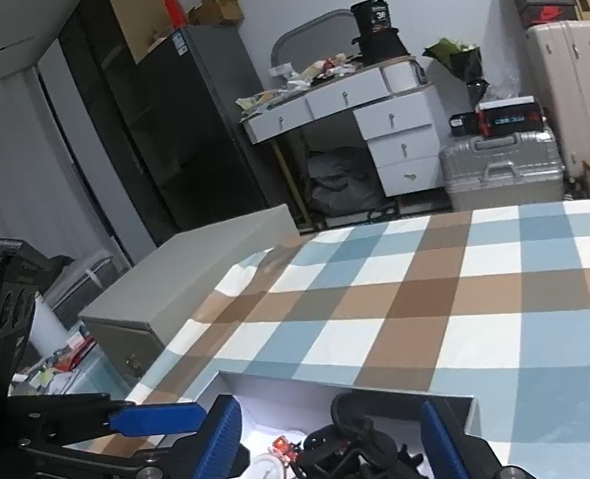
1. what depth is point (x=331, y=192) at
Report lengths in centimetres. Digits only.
199.8
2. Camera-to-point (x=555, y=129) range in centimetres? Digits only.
118.6
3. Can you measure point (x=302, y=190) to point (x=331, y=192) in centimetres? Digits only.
23.0
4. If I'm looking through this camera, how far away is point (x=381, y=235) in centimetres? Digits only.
50.9
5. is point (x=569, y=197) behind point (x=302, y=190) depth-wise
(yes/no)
no
